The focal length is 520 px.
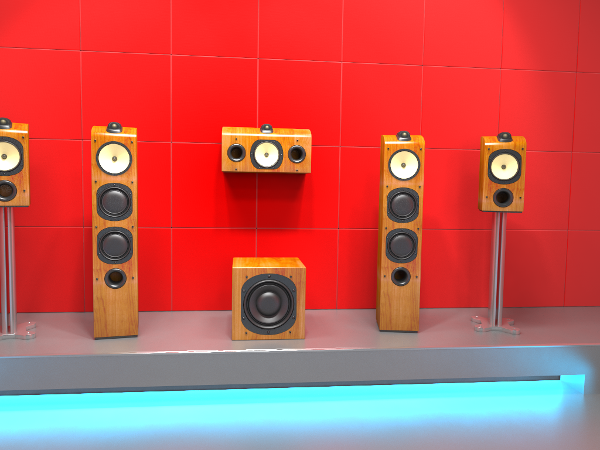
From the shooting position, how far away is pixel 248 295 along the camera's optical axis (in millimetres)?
2523

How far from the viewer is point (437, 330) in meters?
2.78

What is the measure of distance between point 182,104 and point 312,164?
2.74 feet

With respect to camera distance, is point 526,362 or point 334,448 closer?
point 334,448

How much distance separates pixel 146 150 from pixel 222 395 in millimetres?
1449

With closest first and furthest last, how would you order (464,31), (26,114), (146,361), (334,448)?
(334,448), (146,361), (26,114), (464,31)

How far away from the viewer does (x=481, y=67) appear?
3202 mm

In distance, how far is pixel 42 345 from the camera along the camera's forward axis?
2405 mm

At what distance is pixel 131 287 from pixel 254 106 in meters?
1.26

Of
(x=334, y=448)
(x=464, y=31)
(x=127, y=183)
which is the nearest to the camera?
(x=334, y=448)

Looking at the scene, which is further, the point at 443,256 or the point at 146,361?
the point at 443,256

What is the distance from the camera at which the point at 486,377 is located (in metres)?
2.72

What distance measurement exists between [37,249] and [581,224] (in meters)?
3.35

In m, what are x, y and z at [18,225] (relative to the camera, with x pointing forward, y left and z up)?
(2.97, 1.61, 0.00)

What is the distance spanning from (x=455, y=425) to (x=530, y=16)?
2.49 m

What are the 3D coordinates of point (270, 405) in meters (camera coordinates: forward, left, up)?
(2.39, 0.14, -0.83)

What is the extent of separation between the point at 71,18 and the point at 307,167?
1565mm

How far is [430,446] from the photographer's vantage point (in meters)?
2.03

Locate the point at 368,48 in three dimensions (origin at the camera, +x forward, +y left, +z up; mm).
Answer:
(3114, -409, 1059)

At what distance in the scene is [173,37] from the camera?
9.79ft

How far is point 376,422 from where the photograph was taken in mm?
2228

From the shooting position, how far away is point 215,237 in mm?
3098

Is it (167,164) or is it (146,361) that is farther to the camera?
(167,164)
